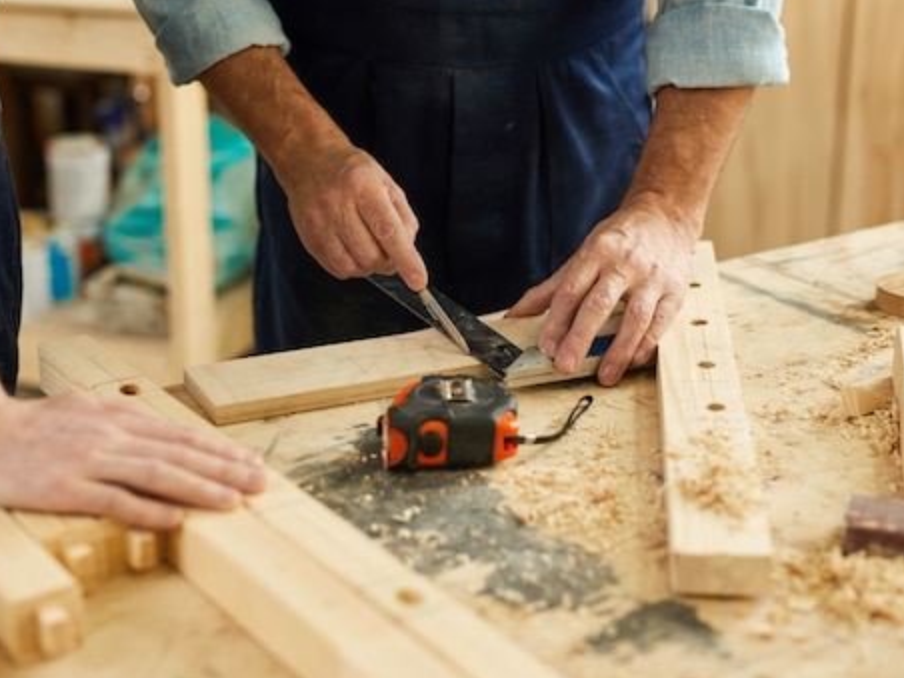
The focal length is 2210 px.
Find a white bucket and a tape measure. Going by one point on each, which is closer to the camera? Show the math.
White bucket: at (77, 179), depth ≈ 340.4 cm
Tape measure: at (457, 425), depth ≈ 166.6 cm
Compare the depths: 166.6 < 340.4
Closer: tape measure
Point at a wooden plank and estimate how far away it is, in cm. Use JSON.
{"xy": [353, 371], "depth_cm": 182.4}
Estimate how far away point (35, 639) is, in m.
1.442
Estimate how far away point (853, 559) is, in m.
1.555
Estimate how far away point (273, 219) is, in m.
2.294
